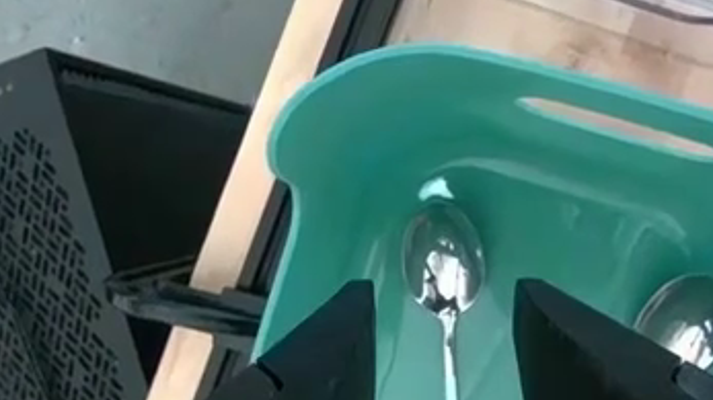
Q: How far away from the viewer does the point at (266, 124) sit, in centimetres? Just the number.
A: 30.3
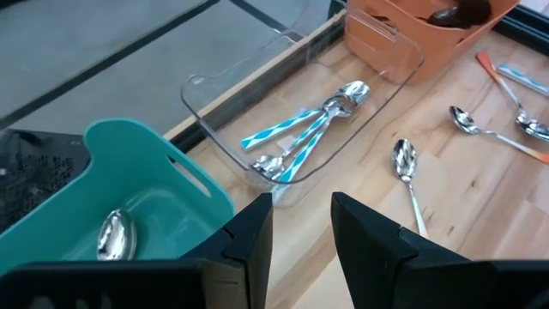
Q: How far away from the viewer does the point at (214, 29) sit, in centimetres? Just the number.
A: 171.2
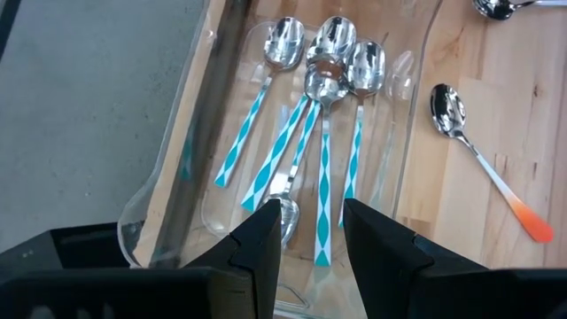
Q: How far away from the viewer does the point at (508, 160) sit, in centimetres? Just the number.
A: 26.9
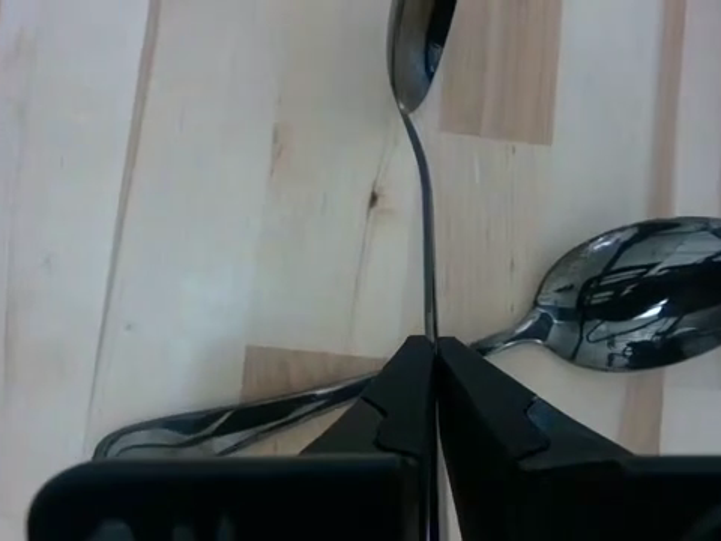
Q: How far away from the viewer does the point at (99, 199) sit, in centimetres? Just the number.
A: 15.2
